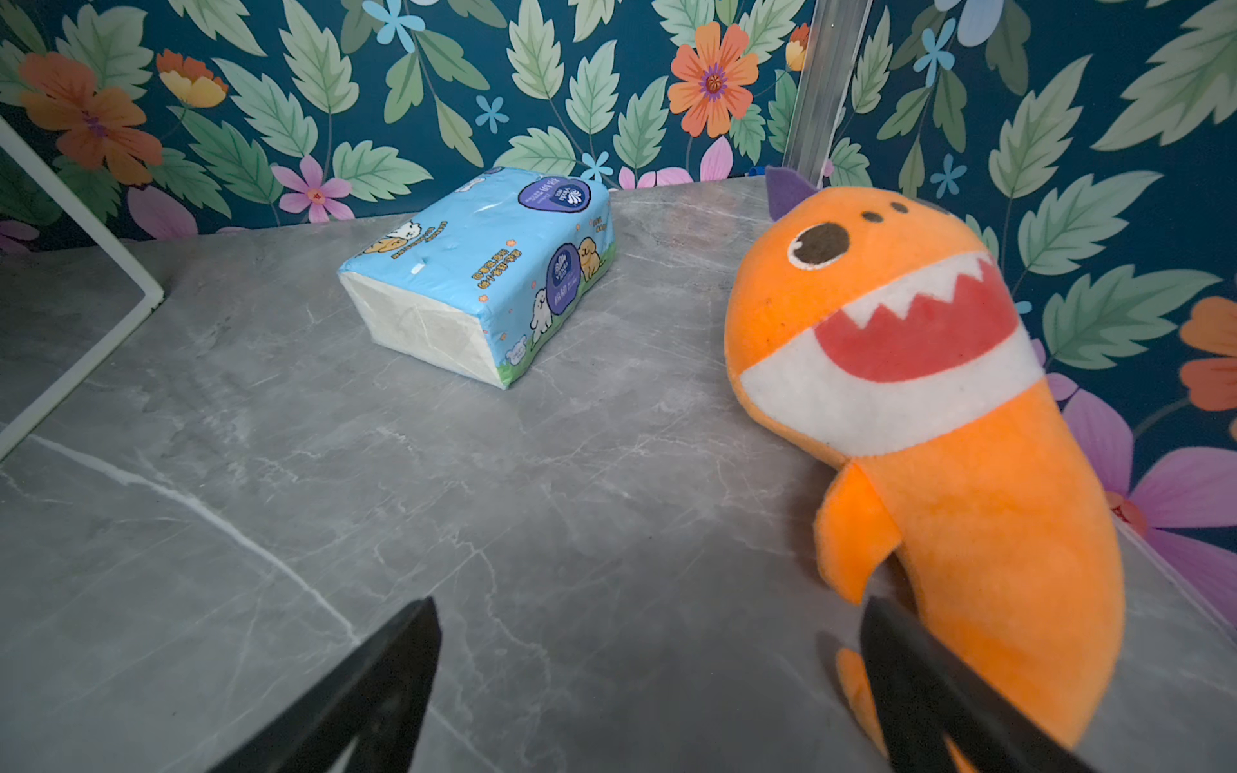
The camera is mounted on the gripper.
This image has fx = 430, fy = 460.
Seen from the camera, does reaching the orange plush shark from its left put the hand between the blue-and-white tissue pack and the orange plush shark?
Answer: Yes
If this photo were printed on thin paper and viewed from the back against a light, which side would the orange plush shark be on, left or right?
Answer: Left
